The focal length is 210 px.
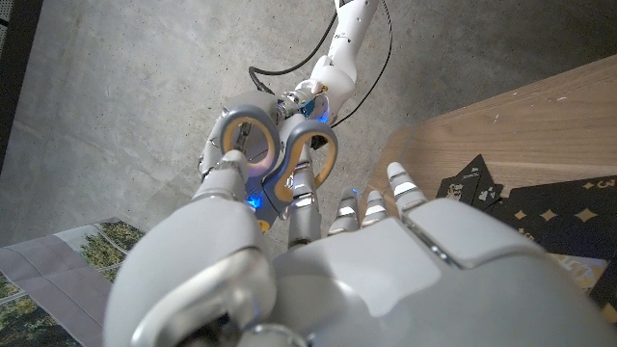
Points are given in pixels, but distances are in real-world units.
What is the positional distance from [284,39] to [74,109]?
3.168 ft

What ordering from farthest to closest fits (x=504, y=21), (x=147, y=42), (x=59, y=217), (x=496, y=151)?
1. (x=59, y=217)
2. (x=147, y=42)
3. (x=504, y=21)
4. (x=496, y=151)

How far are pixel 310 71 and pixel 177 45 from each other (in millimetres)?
563

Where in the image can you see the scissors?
(280,158)

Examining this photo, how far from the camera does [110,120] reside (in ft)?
3.07

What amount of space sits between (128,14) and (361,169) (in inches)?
44.52

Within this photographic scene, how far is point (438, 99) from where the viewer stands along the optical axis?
827mm

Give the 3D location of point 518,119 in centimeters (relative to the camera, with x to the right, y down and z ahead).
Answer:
(28.1, -7.2, 28.2)

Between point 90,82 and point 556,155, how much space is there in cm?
142.7

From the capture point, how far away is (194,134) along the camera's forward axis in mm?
909

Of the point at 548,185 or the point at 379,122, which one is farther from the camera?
the point at 379,122

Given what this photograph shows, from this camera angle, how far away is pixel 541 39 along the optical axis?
31.07 inches

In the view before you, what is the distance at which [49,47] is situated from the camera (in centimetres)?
93.4

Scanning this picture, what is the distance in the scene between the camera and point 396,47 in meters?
0.82

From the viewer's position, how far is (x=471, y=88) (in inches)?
32.17

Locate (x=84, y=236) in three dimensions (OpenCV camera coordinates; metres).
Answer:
(-0.690, 0.168, 0.676)

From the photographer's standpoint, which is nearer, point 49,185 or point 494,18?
point 494,18

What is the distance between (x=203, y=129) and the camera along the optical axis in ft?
2.97
